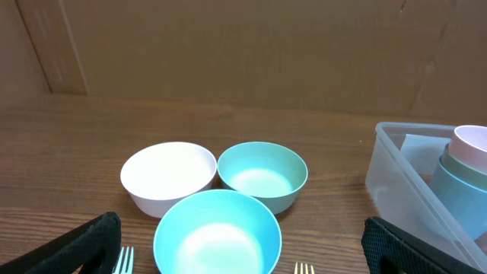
1. If the gripper shifted slightly left, as seen from its camera, would its distance to the pale pink cup located at (467, 147) become larger or smaller?
Larger
2. To bring the camera into contact with one of the pale pink cup located at (467, 147) or the green cup located at (262, 170), which needs less travel?
The pale pink cup
3. If this image were rotated 180 degrees, on which side of the blue cup located at (460, 196) would the green cup located at (262, 170) be, right or left?
Right
4. If the box drawn around the pale pink cup located at (467, 147) is expanded until it covers the green cup located at (262, 170) too, which vertical edge of the box stays where it was, the left or right one?
Right
5. Would the blue cup located at (460, 196) be in the half of this photo touching the neighbouring image if the neighbour went on the right?
Yes
